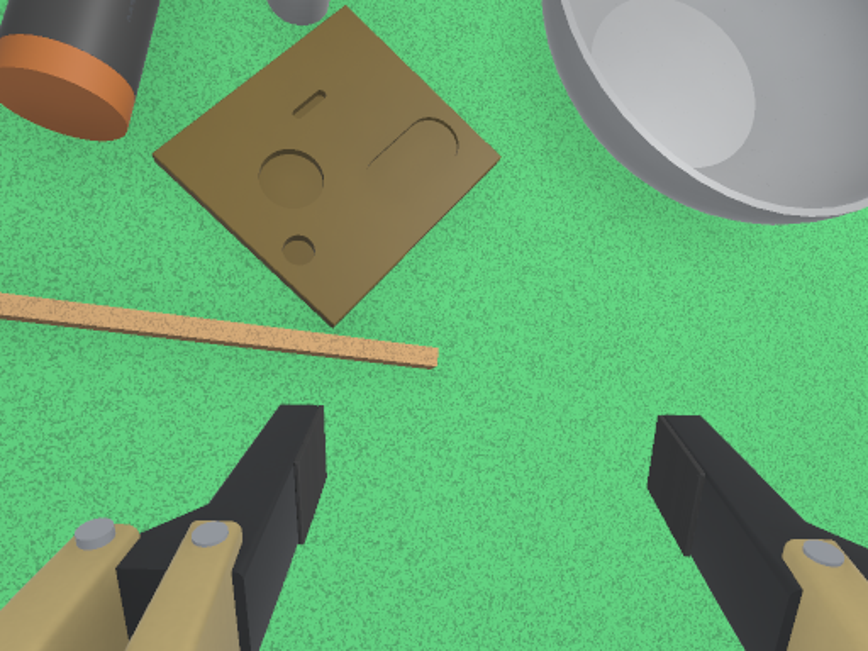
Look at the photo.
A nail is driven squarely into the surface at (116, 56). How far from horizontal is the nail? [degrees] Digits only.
35
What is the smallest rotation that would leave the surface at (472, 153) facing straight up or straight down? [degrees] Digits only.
0
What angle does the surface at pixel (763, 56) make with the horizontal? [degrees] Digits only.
33
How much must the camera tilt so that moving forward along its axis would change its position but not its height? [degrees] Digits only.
71
